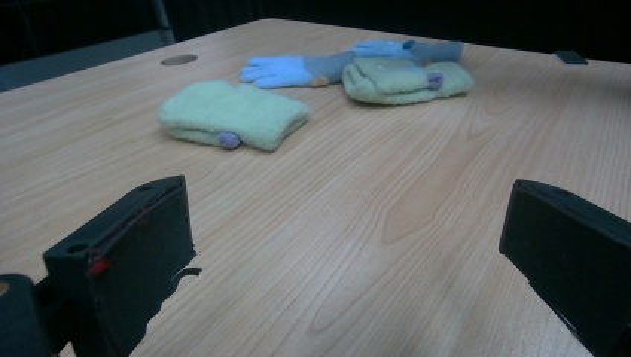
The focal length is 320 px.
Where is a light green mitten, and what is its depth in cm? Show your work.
Pixel: (222, 115)
Edges: (161, 106), (301, 125)
Apparent size = √((301 - 161)² + (125 - 106)²) = 141 px
Real size ≈ 11.3 cm
Distance from the camera = focal length × real size / apparent size = 320 × 11.3 / 141 = 25.6 cm
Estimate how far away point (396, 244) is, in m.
0.165
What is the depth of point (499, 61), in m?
0.374
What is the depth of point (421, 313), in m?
0.135
